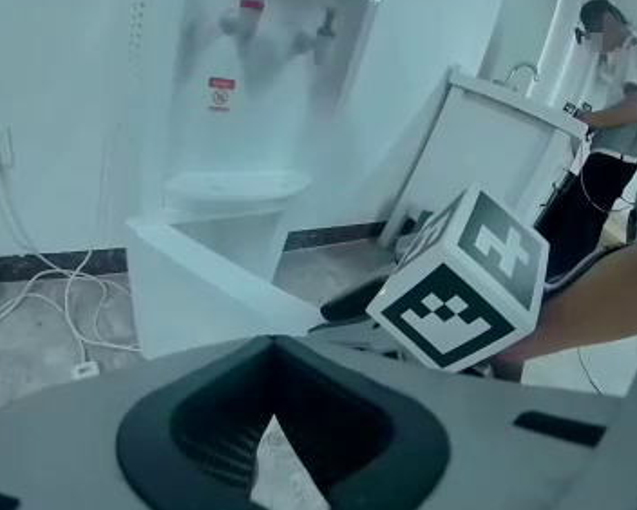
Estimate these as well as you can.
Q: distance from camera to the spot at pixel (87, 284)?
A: ~581 millimeters
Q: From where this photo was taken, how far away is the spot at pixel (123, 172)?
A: ~491 millimeters
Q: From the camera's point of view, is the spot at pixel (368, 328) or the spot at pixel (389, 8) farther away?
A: the spot at pixel (389, 8)
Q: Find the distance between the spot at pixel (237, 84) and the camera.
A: ~285 millimeters
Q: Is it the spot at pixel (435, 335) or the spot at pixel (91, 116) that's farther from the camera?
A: the spot at pixel (91, 116)
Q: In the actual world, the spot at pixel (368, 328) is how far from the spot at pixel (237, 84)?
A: ~307 millimeters
